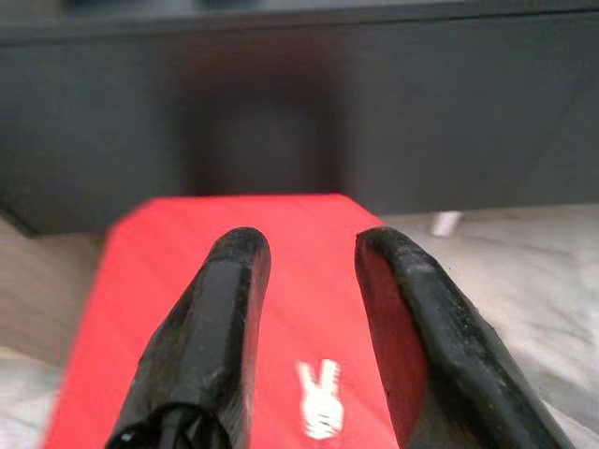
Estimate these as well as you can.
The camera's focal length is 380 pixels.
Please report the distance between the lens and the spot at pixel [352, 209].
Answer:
The depth is 369 millimetres.
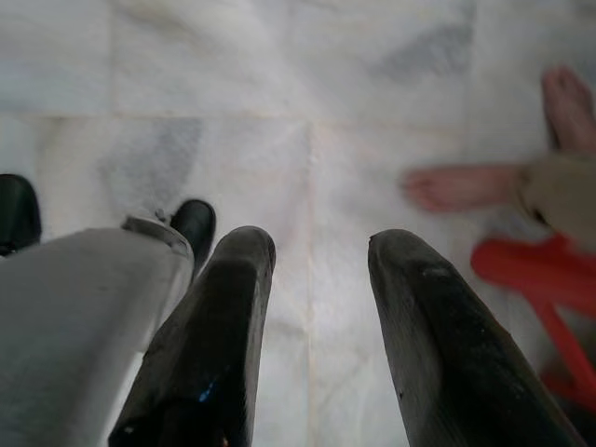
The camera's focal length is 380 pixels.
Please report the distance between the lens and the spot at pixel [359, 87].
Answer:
The depth is 614 millimetres.
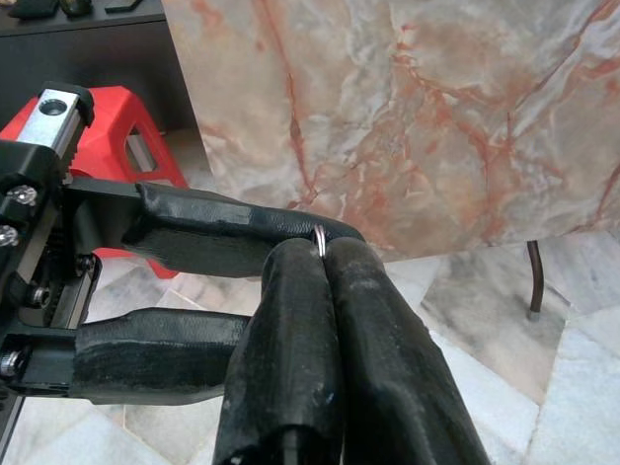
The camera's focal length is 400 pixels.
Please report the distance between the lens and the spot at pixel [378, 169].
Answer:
The depth is 656 millimetres.
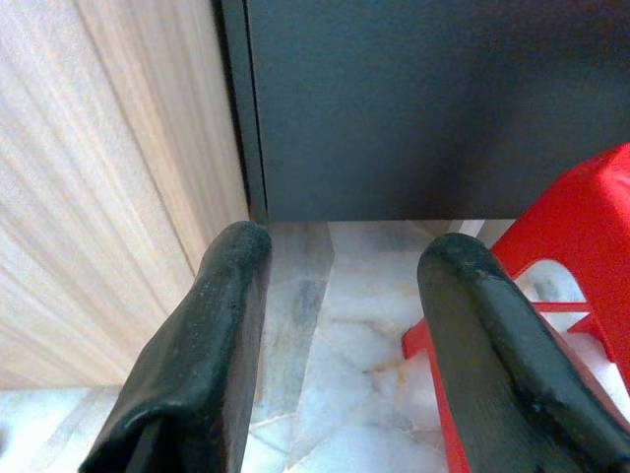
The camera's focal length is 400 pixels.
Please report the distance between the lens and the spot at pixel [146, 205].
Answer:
The depth is 221 millimetres.
